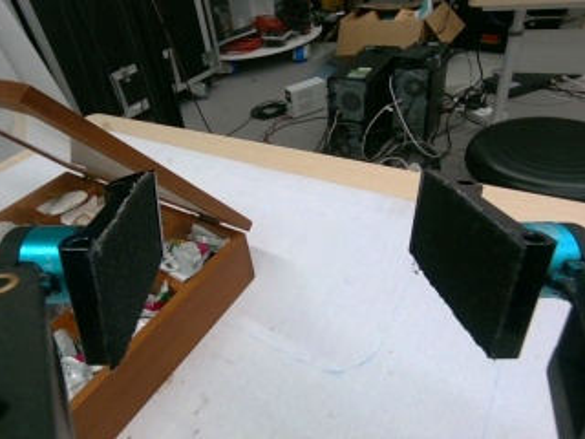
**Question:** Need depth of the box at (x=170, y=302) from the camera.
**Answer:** 10.5 in.

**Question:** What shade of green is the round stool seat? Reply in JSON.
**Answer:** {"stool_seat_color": "black", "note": "The round stool seat is black, not green."}

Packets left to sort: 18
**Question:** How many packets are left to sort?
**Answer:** There are 18 packets left to sort.

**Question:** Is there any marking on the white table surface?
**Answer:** Yes, there is a faint curved bluish line on the white surface.

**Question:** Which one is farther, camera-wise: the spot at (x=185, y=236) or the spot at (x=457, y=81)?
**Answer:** The spot at (x=457, y=81).

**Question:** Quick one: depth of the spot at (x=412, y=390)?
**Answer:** 10.2 in.

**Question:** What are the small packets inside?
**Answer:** The small packets are inside the open wooden box on the table.

